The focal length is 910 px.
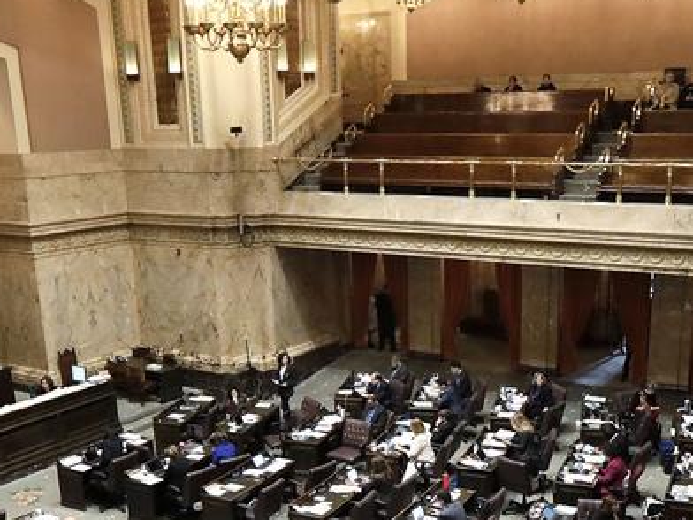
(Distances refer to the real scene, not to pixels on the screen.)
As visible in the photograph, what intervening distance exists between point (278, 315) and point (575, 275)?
526 cm

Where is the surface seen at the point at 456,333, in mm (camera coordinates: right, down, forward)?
(2111, 1471, 18012)

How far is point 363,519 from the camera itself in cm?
979

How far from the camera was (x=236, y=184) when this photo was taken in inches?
648

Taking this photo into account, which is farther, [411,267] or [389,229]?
[411,267]

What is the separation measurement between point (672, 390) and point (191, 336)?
8.54 m

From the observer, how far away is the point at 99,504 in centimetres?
1133

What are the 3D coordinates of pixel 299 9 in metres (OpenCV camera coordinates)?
(-0.94, -4.62, 17.71)

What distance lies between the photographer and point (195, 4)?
39.8ft

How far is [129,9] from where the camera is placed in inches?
653

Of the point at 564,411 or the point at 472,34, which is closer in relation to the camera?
the point at 564,411

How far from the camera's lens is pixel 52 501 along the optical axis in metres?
11.6

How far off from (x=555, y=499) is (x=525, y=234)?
4.80m

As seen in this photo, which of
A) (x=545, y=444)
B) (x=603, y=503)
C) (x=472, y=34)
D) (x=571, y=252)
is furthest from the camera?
(x=472, y=34)

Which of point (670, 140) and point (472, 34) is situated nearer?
point (670, 140)

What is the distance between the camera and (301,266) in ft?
57.7

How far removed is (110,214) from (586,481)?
1013 cm

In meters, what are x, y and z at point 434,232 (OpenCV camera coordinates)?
(1.36, -0.40, 15.03)

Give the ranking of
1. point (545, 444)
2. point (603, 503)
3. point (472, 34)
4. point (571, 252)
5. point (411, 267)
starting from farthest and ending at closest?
point (472, 34) > point (411, 267) > point (571, 252) > point (545, 444) > point (603, 503)

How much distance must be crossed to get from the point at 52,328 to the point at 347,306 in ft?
19.6

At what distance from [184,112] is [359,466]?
7885mm

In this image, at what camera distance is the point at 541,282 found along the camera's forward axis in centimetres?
1696

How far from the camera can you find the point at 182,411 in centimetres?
1336
